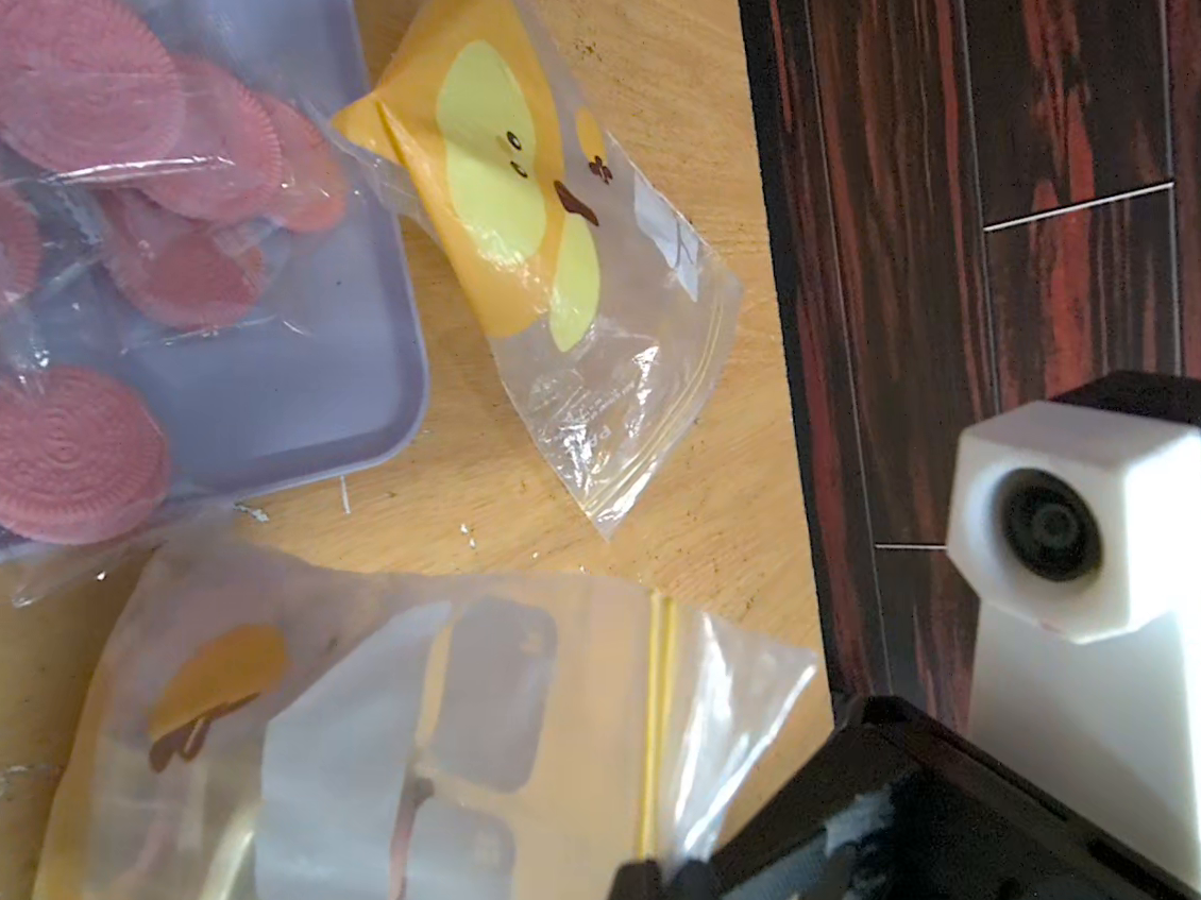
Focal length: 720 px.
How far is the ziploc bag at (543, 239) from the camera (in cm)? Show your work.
Actual size ≈ 19.7 cm
Opposite edges: (399, 46), (686, 430)
Apparent size = sqrt((686 - 399)^2 + (430 - 46)^2) = 479 px
Depth = focal length * actual size / apparent size = 720 * 19.7 / 479 = 29.6 cm
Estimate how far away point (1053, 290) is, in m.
0.503
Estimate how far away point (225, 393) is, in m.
0.232
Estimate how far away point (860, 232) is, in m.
0.565
